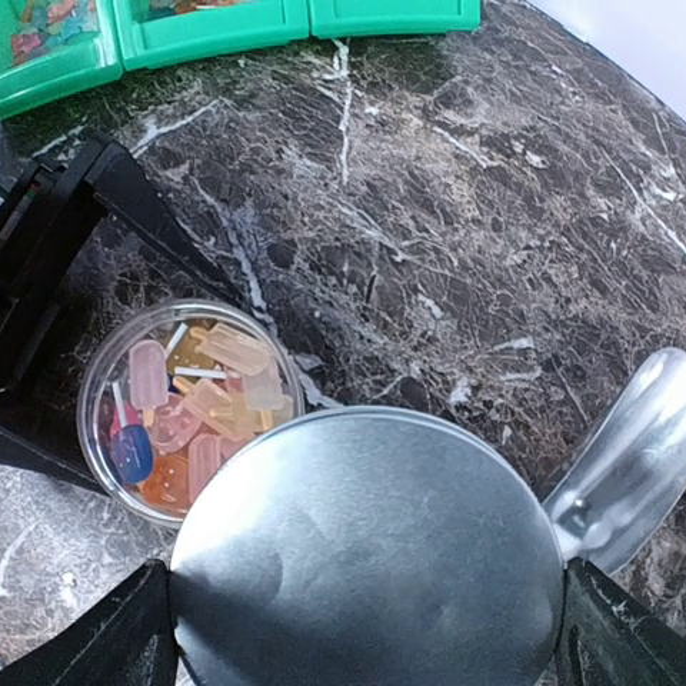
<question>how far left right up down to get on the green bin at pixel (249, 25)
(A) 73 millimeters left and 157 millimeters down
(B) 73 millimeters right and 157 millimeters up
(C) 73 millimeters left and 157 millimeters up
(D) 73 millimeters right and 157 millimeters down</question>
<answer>(C) 73 millimeters left and 157 millimeters up</answer>
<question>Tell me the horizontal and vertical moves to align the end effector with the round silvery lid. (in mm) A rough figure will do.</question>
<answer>1 millimeter right and 15 millimeters up</answer>
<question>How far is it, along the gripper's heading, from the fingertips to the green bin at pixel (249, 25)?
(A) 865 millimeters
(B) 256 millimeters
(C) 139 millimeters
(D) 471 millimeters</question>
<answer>(B) 256 millimeters</answer>
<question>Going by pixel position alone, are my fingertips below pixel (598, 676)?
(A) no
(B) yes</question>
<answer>(A) no</answer>
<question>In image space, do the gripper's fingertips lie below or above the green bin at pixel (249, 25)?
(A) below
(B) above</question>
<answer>(A) below</answer>
